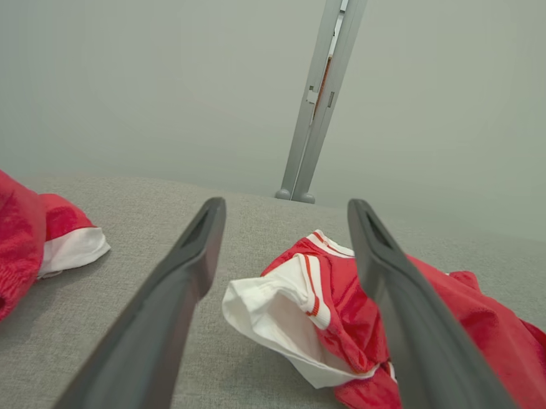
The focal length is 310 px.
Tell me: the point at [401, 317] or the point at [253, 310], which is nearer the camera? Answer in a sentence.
The point at [401, 317] is closer to the camera.

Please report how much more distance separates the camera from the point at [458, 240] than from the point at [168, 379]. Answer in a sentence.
That's about 40.3 centimeters.

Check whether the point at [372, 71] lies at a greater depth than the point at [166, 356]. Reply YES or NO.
YES

